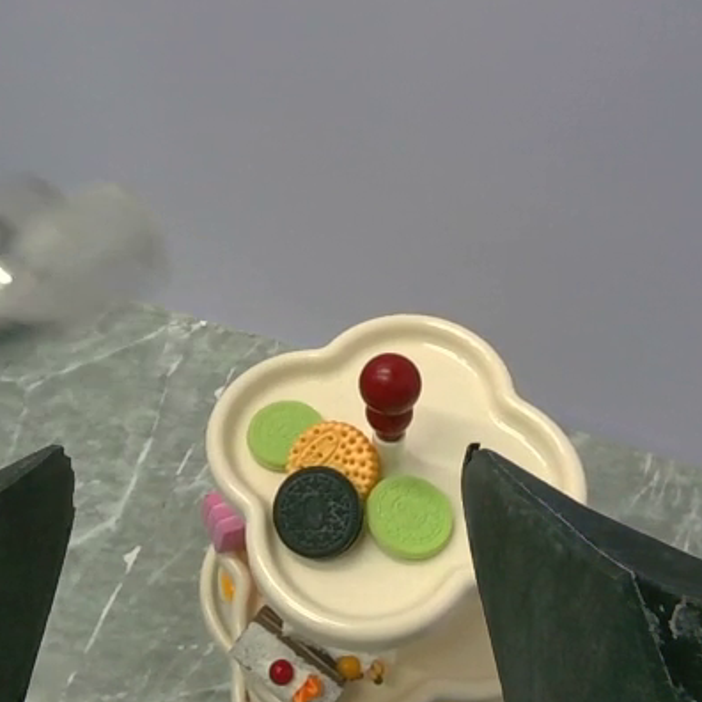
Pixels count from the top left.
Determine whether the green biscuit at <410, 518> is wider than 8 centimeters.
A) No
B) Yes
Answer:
A
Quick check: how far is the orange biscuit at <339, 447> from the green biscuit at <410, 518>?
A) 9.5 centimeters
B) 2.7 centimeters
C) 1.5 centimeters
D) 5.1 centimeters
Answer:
D
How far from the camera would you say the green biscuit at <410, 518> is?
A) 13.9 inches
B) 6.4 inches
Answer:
A
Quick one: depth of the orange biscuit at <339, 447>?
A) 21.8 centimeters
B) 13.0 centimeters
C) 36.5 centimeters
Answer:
C
